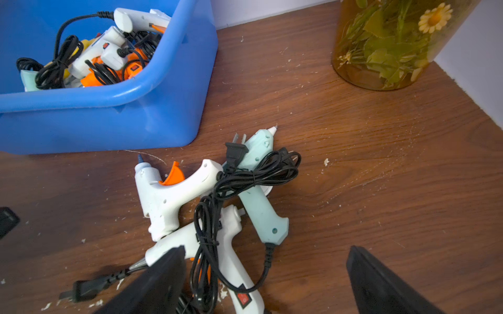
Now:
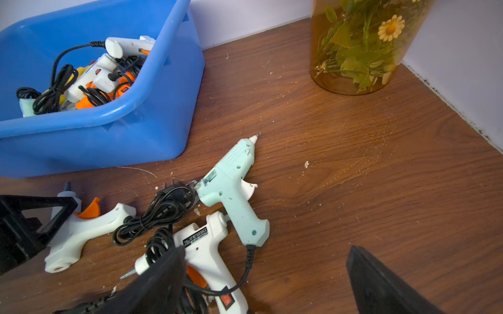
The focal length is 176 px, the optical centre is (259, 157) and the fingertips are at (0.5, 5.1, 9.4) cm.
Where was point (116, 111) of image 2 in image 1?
[131, 92]
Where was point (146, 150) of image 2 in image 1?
[157, 136]
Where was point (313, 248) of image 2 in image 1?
[332, 251]
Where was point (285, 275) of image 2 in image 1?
[302, 276]
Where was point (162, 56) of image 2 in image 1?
[180, 36]
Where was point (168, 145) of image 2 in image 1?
[181, 131]
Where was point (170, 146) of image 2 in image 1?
[182, 132]
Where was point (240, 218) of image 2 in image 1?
[259, 214]
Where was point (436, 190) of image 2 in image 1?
[464, 200]
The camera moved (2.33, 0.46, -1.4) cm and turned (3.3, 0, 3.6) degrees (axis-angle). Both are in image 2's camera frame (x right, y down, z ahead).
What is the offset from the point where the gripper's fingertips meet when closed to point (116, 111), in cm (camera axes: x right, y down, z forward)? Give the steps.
Same point in image 1: (131, 92)
Lens distortion: small
With the camera's turn undone = (131, 92) rotated by (-3.3, 0, -3.6) degrees = (130, 111)
Shift in x = 130 - 116 = 14 px
Pixels from centre = 130 - 259 = -129 px
Depth = (focal length * move right - pixels from centre * move ahead) / shift = (176 * 2.33 - (-129) * (-1.4)) / 14 = (410.08 - 180.6) / 14 = 229.48 / 14 = 16.4 cm
Right of the camera ~ -13.4 cm
Down from the camera ~ -4.0 cm
Offset = (right, down, depth) - fingertips = (-13.4, -4.0, 16.4) - (0.5, 5.1, 9.4) = (-13.9, -9.1, 7.0) cm
Would closing now pinch that exact spot? no
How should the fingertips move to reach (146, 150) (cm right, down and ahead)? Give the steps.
Same point in image 1: (157, 136)
Lens distortion: small
With the camera's turn undone = (157, 136) rotated by (-3.3, 0, -3.6) degrees = (157, 153)
Shift in x = 157 - 146 = 11 px
Pixels from centre = 157 - 259 = -102 px
Depth = (focal length * move right - pixels from centre * move ahead) / shift = (176 * 2.33 - (-102) * (-1.4)) / 11 = (410.08 - 142.8) / 11 = 267.28 / 11 = 24.3 cm
Right of the camera = (x - centre x) * depth / focal length = (146 - 259) * 24.3 / 176 = -15.6 cm
Down from the camera = (y - centre y) * depth / focal length = (150 - 157) * 24.3 / 176 = -1.0 cm
Offset = (right, down, depth) - fingertips = (-15.6, -1.0, 24.3) - (0.5, 5.1, 9.4) = (-16.1, -6.1, 14.9) cm
Would closing now pinch that exact spot? no
